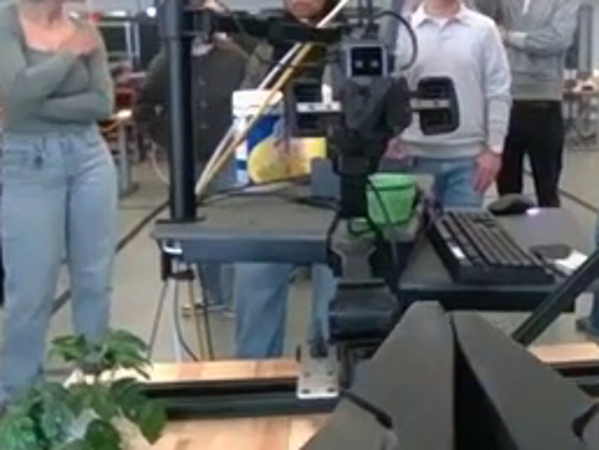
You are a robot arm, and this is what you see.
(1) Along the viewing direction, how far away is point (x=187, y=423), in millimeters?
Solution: 964
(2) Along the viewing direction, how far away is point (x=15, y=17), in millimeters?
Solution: 2337
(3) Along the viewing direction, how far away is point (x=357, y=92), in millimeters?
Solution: 844
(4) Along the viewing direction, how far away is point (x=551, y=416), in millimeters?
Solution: 71
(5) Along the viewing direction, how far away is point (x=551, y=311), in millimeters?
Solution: 929
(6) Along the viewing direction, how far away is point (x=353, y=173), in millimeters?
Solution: 939
